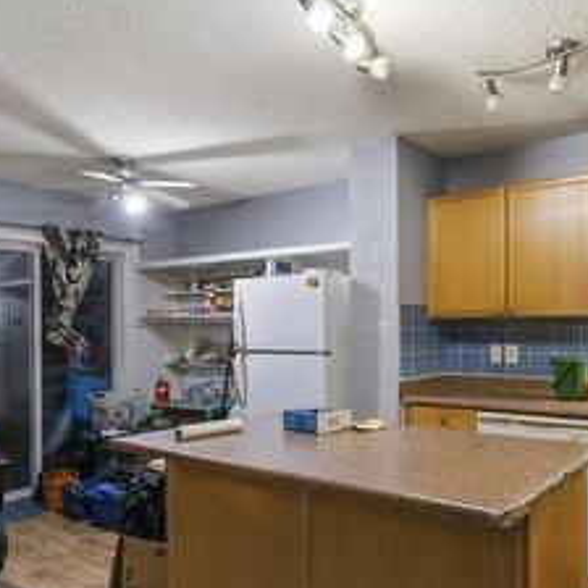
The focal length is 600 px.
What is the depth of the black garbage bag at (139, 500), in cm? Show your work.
Endpoints: (148, 468), (148, 541)
True size ≈ 28.0 cm
Size in pixels = 541 − 468 = 73 px
Distance = focal length × true size / size in pixels = 600 × 28.0 / 73 = 230.1 cm
